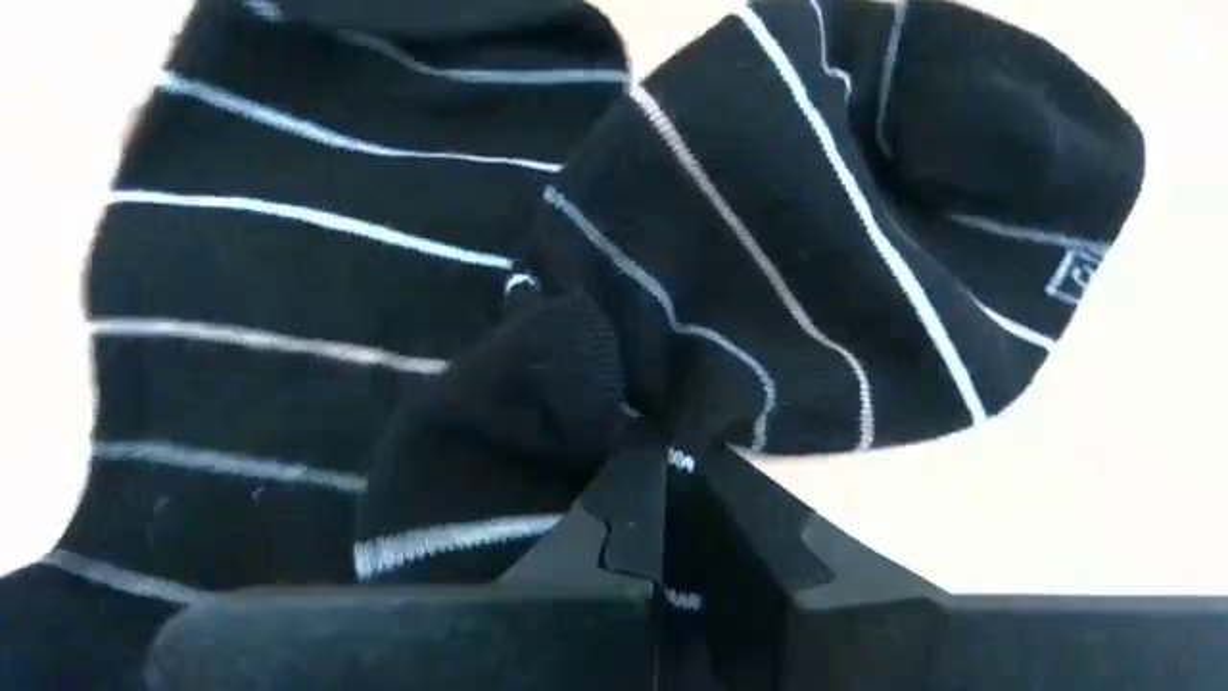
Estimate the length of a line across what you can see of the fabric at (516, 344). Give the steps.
Real size ≈ 18.0 cm
Endpoints: (94, 344), (1054, 344)
Size in the image = 1054 - 94 = 960 px
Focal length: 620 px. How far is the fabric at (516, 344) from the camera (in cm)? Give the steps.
Distance from the camera = focal length · real size / size in the image = 620 · 18.0 / 960 = 11.6 cm
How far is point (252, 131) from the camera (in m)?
0.12
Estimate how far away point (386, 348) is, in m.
0.11
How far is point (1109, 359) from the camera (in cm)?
12.2
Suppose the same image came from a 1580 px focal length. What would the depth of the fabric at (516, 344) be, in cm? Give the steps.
Distance from the camera = focal length · real size / size in the image = 1580 · 18.0 / 960 = 29.6 cm
